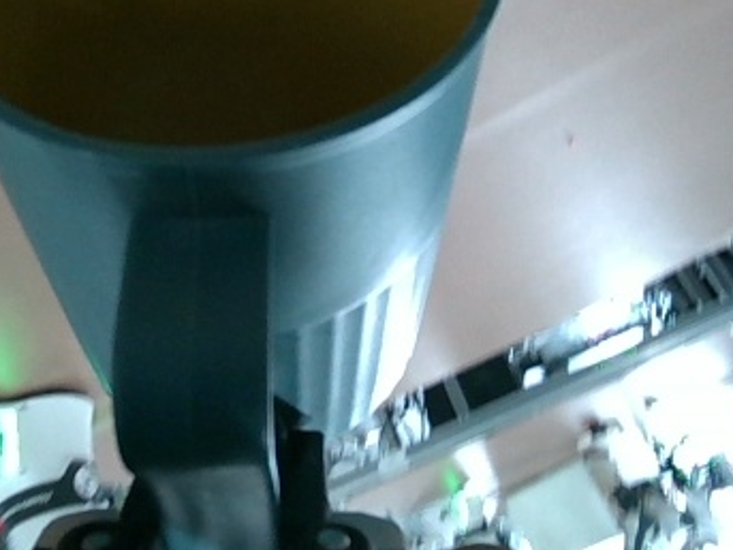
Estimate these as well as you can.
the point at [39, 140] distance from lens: 0.09 meters
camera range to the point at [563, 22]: 0.74 meters
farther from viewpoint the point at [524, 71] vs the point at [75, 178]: the point at [524, 71]
